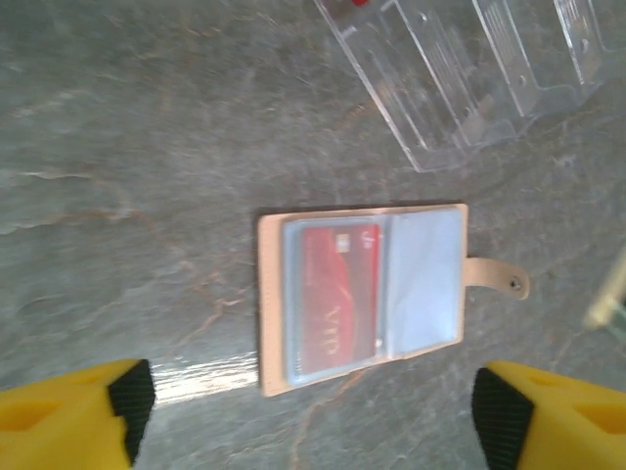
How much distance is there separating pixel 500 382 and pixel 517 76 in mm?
283

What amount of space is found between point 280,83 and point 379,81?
0.065 metres

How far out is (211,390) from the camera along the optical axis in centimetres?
20.8

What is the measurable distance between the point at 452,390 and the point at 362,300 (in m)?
0.131

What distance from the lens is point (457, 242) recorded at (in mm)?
270

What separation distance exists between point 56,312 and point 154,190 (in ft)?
0.226

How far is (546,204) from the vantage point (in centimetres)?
32.7

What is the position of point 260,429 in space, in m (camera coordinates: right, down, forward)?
(-0.028, 0.113, 0.225)

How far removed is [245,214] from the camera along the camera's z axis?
0.669 feet

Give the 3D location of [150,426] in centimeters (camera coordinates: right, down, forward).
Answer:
(-8.1, 9.7, 19.4)

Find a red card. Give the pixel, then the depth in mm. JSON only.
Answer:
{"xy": [337, 299], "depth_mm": 228}

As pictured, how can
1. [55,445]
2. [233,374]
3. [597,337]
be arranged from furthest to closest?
[597,337]
[233,374]
[55,445]

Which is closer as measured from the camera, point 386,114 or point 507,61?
point 386,114

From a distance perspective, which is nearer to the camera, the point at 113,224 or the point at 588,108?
the point at 113,224

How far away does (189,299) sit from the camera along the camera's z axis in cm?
19.6

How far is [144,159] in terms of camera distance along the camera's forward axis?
0.178 m

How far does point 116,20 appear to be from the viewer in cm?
16.5

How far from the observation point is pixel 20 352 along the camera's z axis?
0.164 m
